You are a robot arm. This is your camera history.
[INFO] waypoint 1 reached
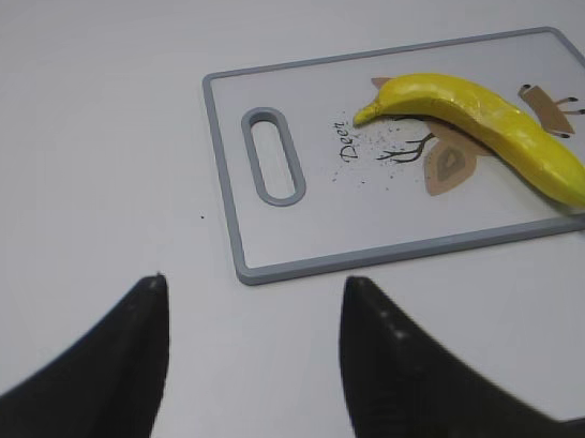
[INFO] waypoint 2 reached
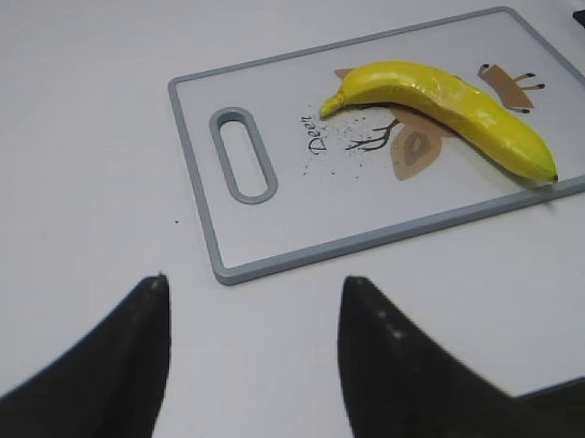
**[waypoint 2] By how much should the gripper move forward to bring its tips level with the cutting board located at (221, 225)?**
The cutting board located at (221, 225) is 261 millimetres ahead.

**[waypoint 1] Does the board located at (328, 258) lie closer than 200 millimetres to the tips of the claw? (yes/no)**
No

